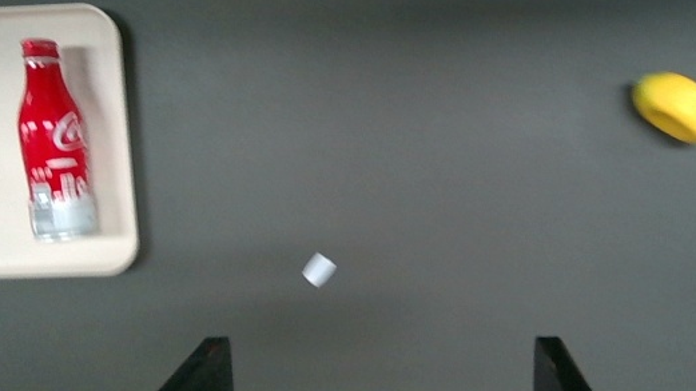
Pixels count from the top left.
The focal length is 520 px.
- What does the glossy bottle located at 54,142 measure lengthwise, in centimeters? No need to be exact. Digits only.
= 19
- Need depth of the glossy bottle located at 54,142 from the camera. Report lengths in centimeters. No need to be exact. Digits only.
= 48
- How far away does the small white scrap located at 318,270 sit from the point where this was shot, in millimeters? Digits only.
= 517
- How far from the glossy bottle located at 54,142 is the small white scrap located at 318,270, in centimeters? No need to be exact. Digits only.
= 28
